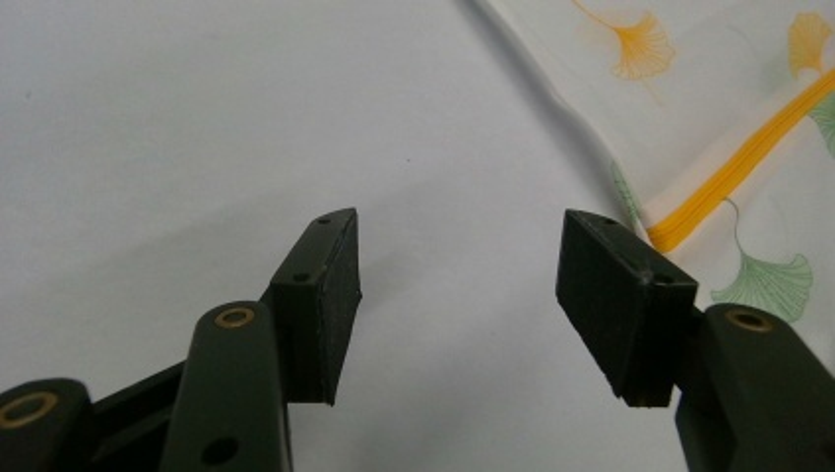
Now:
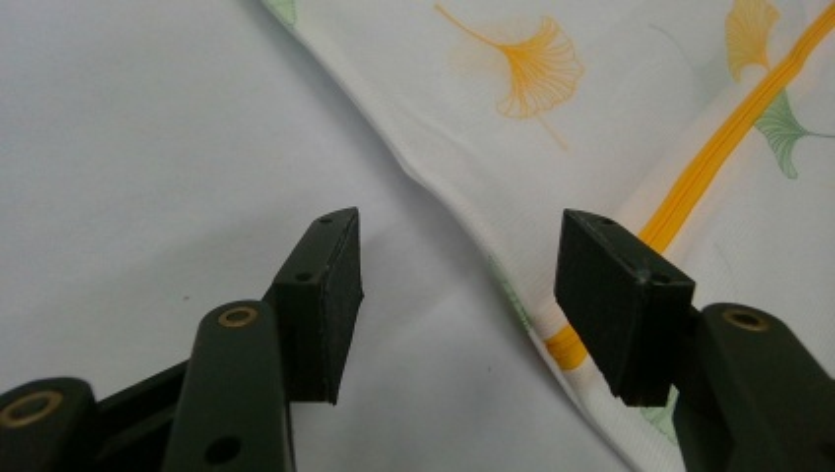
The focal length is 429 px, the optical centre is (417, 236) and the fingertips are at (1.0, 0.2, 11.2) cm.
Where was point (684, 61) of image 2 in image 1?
[754, 57]
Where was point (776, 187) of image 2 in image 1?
[825, 162]
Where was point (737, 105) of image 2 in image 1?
[794, 97]
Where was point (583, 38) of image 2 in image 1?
[674, 30]
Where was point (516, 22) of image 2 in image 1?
[625, 12]
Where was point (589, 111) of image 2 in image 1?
[679, 83]
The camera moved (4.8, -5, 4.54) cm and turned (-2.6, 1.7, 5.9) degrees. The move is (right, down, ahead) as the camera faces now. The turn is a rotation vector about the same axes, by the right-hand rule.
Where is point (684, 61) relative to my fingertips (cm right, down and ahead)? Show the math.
Match in image 1: (754, 57)
Lens distortion: small
Corrected for the turn = (754, 57) rotated by (2.6, -1.7, -5.9) degrees = (720, 5)
Disparity in y = 5 - 61 = -56 px
Pixels from centre = 5 - 236 = -231 px
Depth = (focal length * move down - pixels from centre * move ahead) / disparity = (429 * (-5) - (-231) * 4.54) / (-56) = (-2145 - (-1048.74)) / (-56) = -1096.26 / (-56) = 19.6 cm
Right of the camera: about 12.4 cm
Down from the camera: about -8.0 cm
From the fingertips = (right, down, depth) - fingertips = (12.4, -8.0, 19.6) - (1.0, 0.2, 11.2) = (11.4, -8.2, 8.4) cm
Is that point where the fingertips would close? no
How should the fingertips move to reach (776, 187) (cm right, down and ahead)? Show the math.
Match in image 1: (825, 162)
Lens distortion: small
Corrected for the turn = (825, 162) rotated by (2.6, -1.7, -5.9) degrees = (795, 104)
Disparity in y = 104 - 187 = -83 px
Pixels from centre = 104 - 236 = -132 px
Depth = (focal length * move down - pixels from centre * move ahead) / disparity = (429 * (-5) - (-132) * 4.54) / (-83) = (-2145 - (-599.28)) / (-83) = -1545.72 / (-83) = 18.6 cm
Right of the camera: about 15.8 cm
Down from the camera: about -2.1 cm
From the fingertips = (right, down, depth) - fingertips = (15.8, -2.1, 18.6) - (1.0, 0.2, 11.2) = (14.8, -2.3, 7.4) cm
Is that point where the fingertips would close? no
